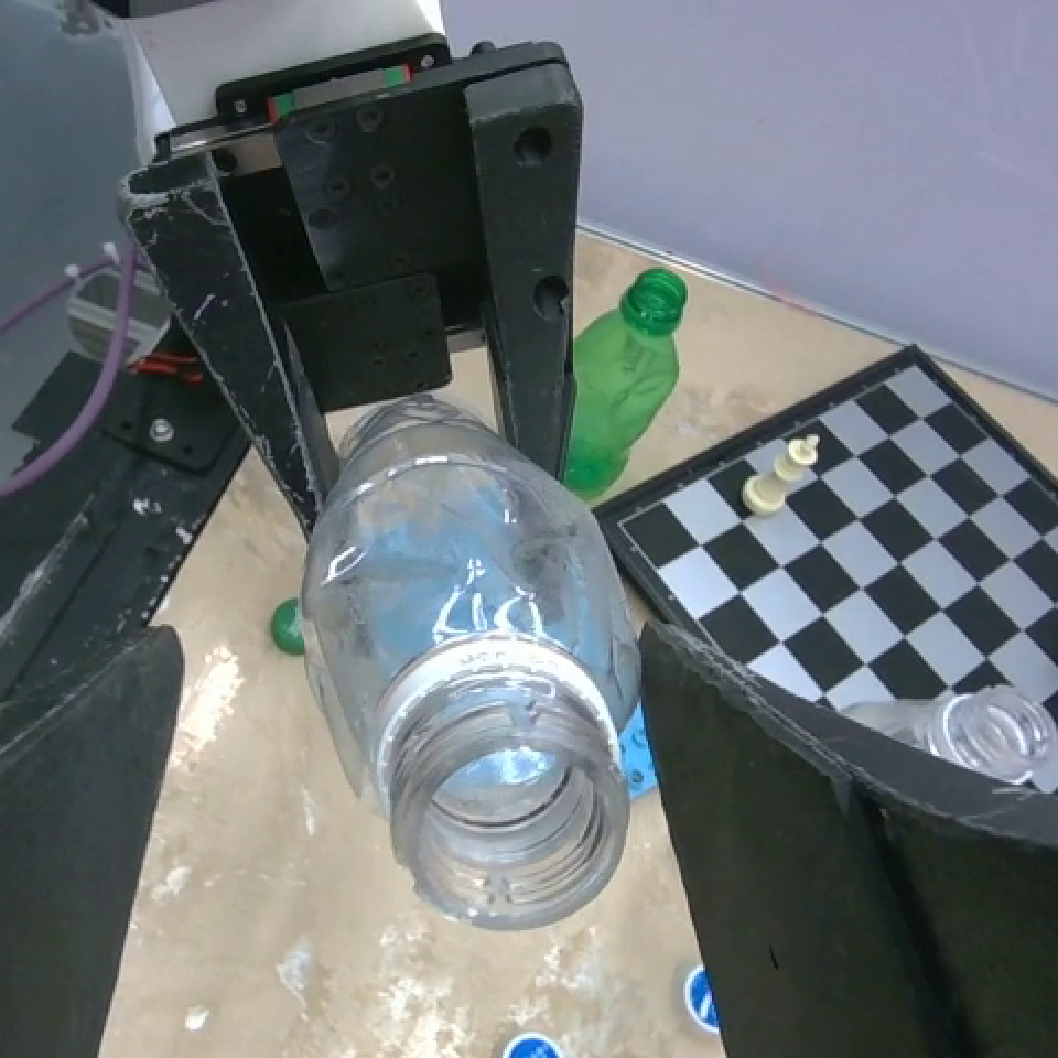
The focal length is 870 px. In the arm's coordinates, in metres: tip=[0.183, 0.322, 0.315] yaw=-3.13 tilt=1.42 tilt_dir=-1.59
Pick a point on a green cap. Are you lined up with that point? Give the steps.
Green cap: pixel (653, 303)
Going straight down, the gripper lands at: (406, 646)
Gap right in the picture ≈ 0.141 m
Gap up in the picture ≈ 0.254 m
Picture right, in the arm's axes = (cos(yaw), sin(yaw)) = (cos(-3.13), sin(-3.13)) = (-1.000, -0.012)
Picture up, in the arm's axes = (-sin(yaw), cos(yaw)) = (0.012, -1.000)
Move = gap right × picture right + gap up × picture up = 0.141 × (-1.000, -0.012) + 0.254 × (0.012, -1.000) = (-0.138, -0.256) m
Target = tip + move = (0.183, 0.322) + (-0.138, -0.256) = (0.045, 0.066) m
Length of the move = √((-0.138)² + (-0.256)²) = 0.291 m
Lined up (within 0.02 m)? 0.291 ≥ 0.02, so no
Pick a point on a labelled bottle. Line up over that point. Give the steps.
Labelled bottle: pixel (472, 662)
Going straight down, the gripper lands at: (406, 646)
Gap right in the picture ≈ 0.003 m
Gap up in the picture ≈ -0.019 m
Picture right, in the arm's axes = (cos(yaw), sin(yaw)) = (cos(-3.13), sin(-3.13)) = (-1.000, -0.012)
Picture up, in the arm's axes = (-sin(yaw), cos(yaw)) = (0.012, -1.000)
Move = gap right × picture right + gap up × picture up = 0.003 × (-1.000, -0.012) + (-0.019) × (0.012, -1.000) = (-0.003, 0.019) m
Target = tip + move = (0.183, 0.322) + (-0.003, 0.019) = (0.180, 0.341) m
Length of the move = √((-0.003)² + 0.019²) = 0.019 m
Lined up already (within 0.02 m)? 0.019 < 0.02, so yes
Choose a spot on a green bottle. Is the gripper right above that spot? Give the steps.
Green bottle: pixel (624, 353)
Going straight down, the gripper lands at: (406, 646)
Gap right in the picture ≈ 0.137 m
Gap up in the picture ≈ 0.248 m
Picture right, in the arm's axes = (cos(yaw), sin(yaw)) = (cos(-3.13), sin(-3.13)) = (-1.000, -0.012)
Picture up, in the arm's axes = (-sin(yaw), cos(yaw)) = (0.012, -1.000)
Move = gap right × picture right + gap up × picture up = 0.137 × (-1.000, -0.012) + 0.248 × (0.012, -1.000) = (-0.134, -0.250) m
Target = tip + move = (0.183, 0.322) + (-0.134, -0.250) = (0.049, 0.072) m
Length of the move = √((-0.134)² + (-0.250)²) = 0.284 m
Lined up (within 0.02 m)? 0.284 ≥ 0.02, so no
